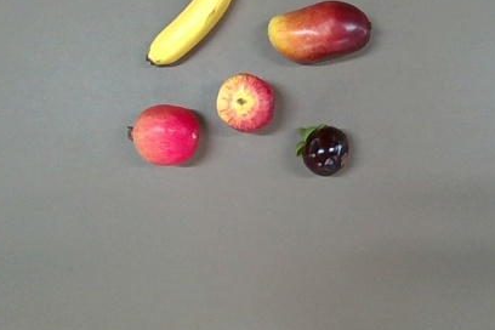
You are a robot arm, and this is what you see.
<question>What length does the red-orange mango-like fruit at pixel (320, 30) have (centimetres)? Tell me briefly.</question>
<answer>I'd say 11.7 cm.</answer>
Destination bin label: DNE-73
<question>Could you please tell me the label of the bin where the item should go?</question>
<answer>DNE-73</answer>
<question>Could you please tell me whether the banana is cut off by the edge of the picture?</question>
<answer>Yes, the banana is cut off by the top edge of the picture.</answer>
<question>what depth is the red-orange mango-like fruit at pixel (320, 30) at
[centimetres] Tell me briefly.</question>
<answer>It's 54.1 cm away.</answer>
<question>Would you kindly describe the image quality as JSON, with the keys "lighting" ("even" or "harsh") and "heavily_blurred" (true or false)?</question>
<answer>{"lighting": "even", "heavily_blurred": false}</answer>
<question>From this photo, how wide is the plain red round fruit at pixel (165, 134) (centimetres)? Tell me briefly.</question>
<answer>Maybe 8.3 cm.</answer>
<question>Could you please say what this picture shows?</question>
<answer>It shows five fruits, including a banana and a dark purple one with green leaves at its top, spread out on a plain grey surface.</answer>
